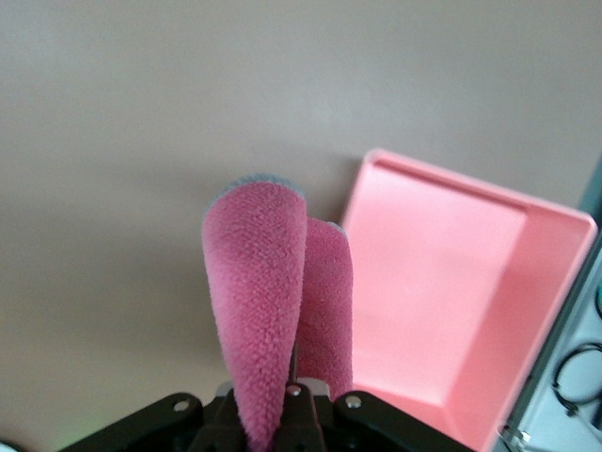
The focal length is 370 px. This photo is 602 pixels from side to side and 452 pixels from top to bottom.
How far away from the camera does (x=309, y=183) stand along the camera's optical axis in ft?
1.49

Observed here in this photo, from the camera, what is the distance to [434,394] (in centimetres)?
51.4

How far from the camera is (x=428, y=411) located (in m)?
0.50

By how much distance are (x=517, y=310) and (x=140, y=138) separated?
0.50 meters

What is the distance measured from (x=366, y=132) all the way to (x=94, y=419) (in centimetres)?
57.0

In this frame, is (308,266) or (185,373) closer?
(308,266)

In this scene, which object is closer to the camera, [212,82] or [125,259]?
[212,82]

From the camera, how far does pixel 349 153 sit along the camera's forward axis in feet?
1.46

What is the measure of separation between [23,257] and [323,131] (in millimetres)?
434

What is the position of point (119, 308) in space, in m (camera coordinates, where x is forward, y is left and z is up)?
(0.499, 0.253, -0.112)

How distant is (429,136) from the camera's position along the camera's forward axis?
437 millimetres

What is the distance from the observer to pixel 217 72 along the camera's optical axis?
0.43 metres

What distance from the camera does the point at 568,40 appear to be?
41.0cm

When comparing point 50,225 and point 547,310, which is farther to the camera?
point 50,225

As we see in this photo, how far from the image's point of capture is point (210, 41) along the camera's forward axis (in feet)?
1.38

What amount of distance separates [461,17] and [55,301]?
629mm

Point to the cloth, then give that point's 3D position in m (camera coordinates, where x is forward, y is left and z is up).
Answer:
(268,283), at (0.123, 0.012, -0.019)

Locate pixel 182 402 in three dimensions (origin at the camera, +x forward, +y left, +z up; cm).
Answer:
(10.8, 3.6, -5.2)

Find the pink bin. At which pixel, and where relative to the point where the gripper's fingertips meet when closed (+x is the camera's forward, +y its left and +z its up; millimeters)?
(442, 312), offset (323, -198, -54)
